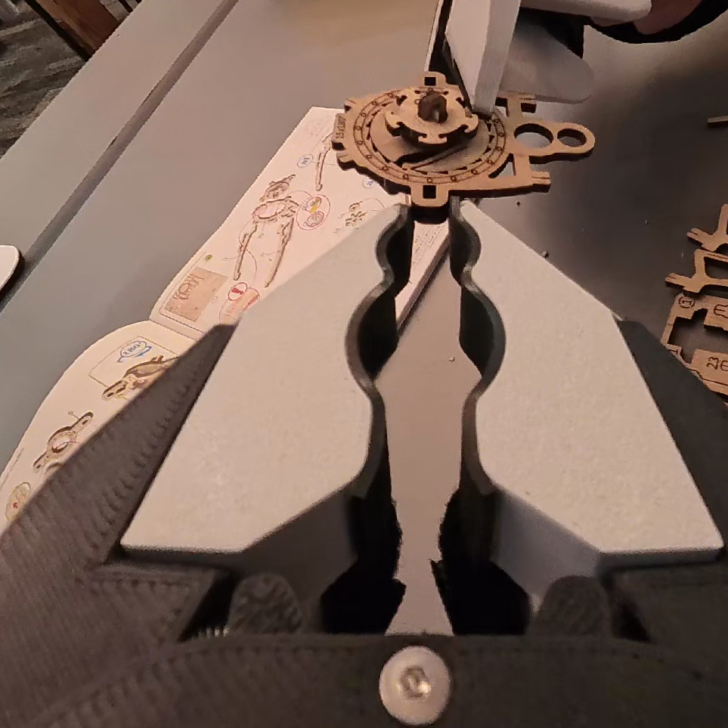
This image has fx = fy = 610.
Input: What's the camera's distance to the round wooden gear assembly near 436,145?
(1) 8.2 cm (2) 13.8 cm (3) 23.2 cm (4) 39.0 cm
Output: 2
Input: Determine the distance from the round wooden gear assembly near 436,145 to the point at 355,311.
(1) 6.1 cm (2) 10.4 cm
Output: 1
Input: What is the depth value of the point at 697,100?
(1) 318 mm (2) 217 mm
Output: 2
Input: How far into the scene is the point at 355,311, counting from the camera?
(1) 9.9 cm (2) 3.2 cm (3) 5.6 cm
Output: 1
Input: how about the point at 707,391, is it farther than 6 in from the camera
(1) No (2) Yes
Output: 1
